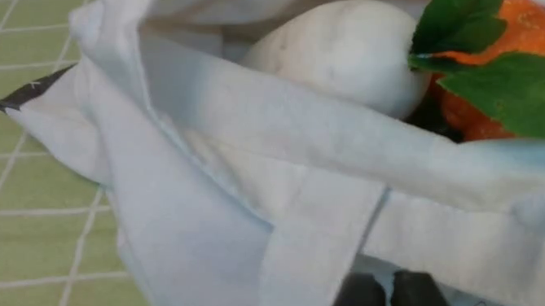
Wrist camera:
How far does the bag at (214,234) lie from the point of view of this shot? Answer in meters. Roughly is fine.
0.21 meters
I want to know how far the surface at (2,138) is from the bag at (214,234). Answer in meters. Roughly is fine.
0.21 meters
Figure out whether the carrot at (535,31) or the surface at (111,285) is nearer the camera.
the carrot at (535,31)
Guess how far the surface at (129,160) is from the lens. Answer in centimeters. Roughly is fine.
23 centimeters
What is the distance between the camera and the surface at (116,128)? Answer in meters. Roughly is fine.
0.23 meters
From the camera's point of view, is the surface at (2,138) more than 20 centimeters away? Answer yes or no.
yes
